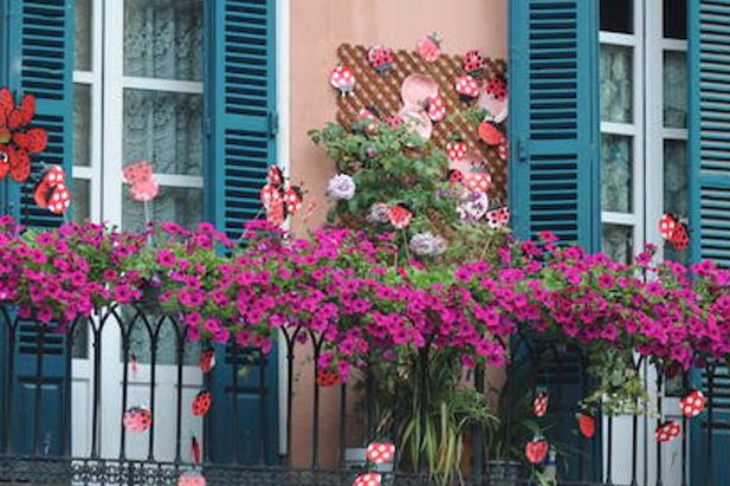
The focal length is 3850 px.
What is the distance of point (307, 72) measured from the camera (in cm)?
1731

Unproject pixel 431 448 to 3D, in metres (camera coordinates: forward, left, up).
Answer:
(16.57, -0.28, -0.88)

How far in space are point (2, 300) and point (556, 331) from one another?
8.22ft

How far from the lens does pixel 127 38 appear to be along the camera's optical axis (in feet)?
56.4

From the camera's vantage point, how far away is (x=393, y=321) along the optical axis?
52.9 ft

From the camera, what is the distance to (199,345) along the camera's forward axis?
16888 millimetres

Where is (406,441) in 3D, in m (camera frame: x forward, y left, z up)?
(16.57, -0.18, -0.85)

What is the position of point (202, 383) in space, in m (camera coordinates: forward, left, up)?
(16.84, 0.71, -0.61)

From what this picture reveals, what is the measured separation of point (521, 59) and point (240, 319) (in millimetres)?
2314

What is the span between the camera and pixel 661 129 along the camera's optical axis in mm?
18137

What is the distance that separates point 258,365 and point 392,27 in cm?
178

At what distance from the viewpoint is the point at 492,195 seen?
17524 mm

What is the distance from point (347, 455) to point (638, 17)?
2.87m

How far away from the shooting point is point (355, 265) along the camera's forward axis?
16.3m

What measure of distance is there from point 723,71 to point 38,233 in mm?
3830

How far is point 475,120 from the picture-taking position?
17.5m

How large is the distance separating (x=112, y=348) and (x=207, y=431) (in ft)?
1.91

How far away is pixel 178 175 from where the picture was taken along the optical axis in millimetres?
17151
